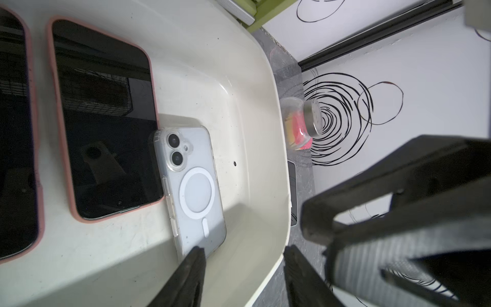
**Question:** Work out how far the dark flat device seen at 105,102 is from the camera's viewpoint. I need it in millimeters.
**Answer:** Roughly 147 mm.

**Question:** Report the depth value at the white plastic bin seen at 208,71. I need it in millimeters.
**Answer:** 241 mm, roughly.

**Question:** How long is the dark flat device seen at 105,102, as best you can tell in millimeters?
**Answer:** I'd put the dark flat device seen at 105,102 at 146 mm.

